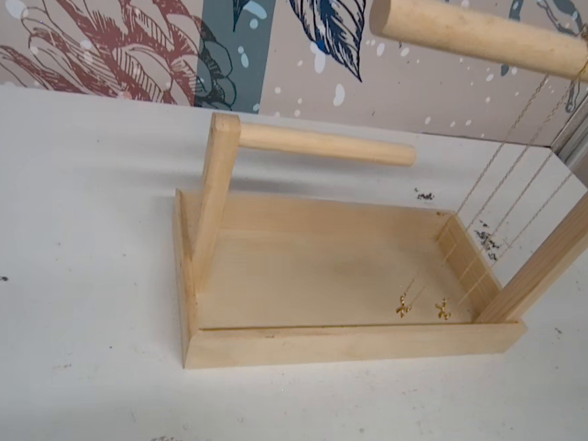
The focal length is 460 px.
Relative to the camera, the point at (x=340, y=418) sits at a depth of 32.9 centimeters.
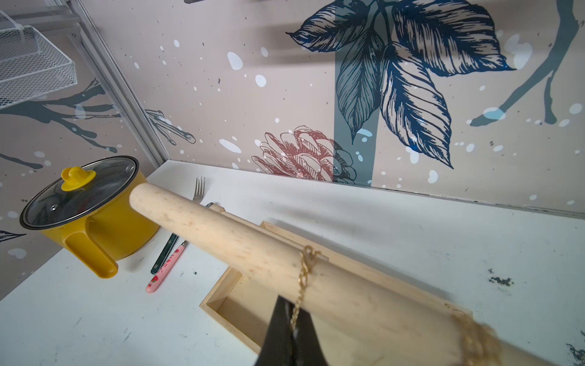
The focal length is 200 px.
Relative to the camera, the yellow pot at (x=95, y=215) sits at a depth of 31.9 centimeters.
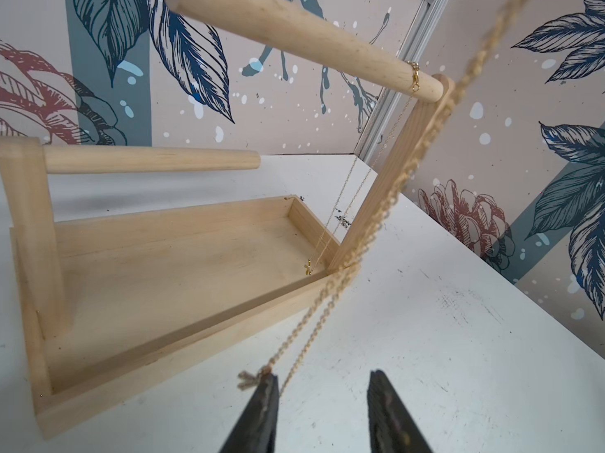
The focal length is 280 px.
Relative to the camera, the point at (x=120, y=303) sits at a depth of 25.8 centimeters.
